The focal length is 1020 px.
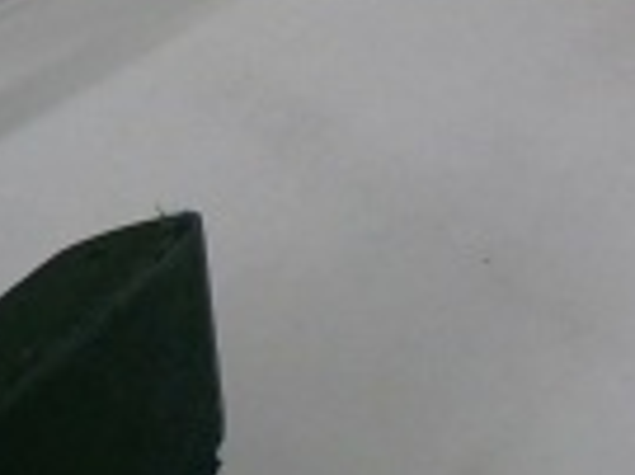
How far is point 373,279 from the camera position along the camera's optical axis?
0.158 meters

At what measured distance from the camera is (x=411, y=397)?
145mm

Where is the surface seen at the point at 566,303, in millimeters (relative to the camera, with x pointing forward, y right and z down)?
(154, 38, 10)

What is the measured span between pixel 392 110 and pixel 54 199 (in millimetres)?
55

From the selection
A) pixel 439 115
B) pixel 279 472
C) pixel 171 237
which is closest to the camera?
pixel 171 237

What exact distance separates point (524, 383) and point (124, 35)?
97mm

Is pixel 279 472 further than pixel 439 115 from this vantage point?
No

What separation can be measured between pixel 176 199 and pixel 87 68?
3.4 cm

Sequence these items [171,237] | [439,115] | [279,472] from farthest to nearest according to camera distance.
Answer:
[439,115], [279,472], [171,237]

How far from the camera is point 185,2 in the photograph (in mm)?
198

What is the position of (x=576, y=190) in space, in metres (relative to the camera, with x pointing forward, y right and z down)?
(0.167, 0.043, -0.008)

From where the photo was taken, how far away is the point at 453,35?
192 millimetres

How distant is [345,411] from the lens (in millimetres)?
145

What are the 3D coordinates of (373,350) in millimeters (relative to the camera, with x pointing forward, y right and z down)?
(151, 9, 16)

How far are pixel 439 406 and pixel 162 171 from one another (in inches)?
2.38

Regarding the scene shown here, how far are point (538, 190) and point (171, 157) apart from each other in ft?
0.195

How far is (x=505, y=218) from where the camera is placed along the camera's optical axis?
0.164 m

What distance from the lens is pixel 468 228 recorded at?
163 mm

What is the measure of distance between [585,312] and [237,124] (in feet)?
0.219

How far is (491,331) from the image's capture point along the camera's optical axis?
15.1 centimetres

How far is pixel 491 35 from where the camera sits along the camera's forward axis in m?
0.192

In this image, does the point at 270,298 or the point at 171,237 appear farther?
the point at 270,298
